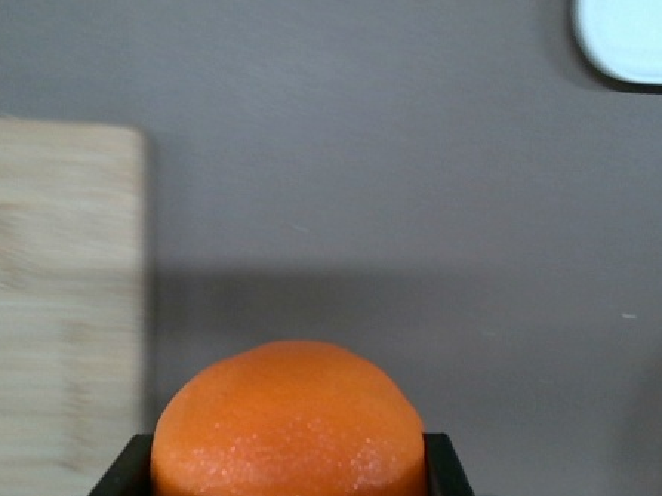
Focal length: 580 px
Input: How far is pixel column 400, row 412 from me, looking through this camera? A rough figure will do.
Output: Around 15 cm
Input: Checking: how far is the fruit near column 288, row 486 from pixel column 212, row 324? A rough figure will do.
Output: Around 15 cm
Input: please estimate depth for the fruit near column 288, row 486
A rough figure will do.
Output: Around 13 cm
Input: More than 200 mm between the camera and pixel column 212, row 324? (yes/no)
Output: Yes
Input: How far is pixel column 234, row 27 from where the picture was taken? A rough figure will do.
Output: Around 25 cm
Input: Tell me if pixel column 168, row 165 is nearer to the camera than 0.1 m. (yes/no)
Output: No
